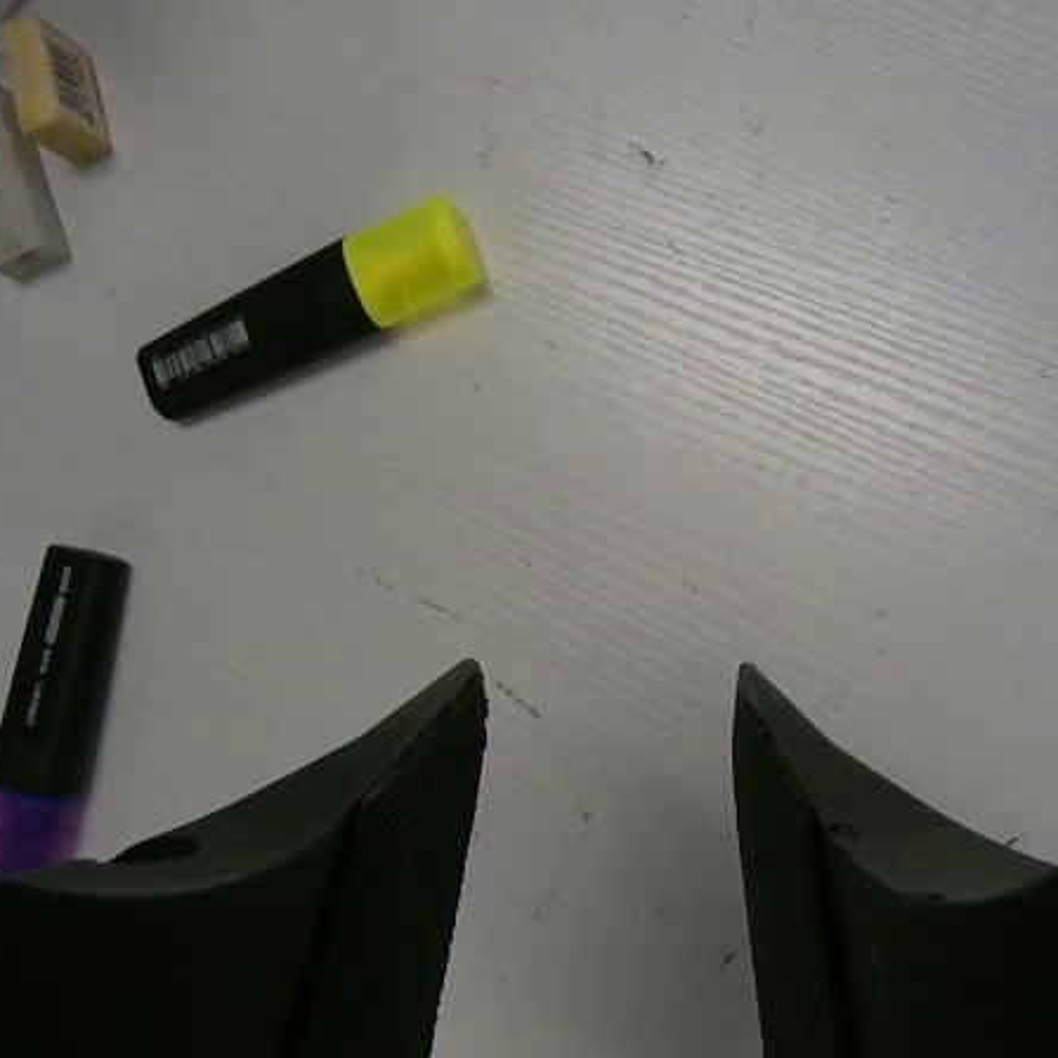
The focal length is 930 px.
[request] Confirm or deny: the yellow-ended highlighter at (416, 260) is wider than 10 millimetres. True or false?
[reply] true
[request] What's the depth of the grey-white eraser at (1, 175) in this frame (millimetres)?
[reply] 272
[request] What is the distance between the grey-white eraser at (1, 175) and the purple highlighter at (60, 686), measured point to point (millimetres)?
[reply] 153
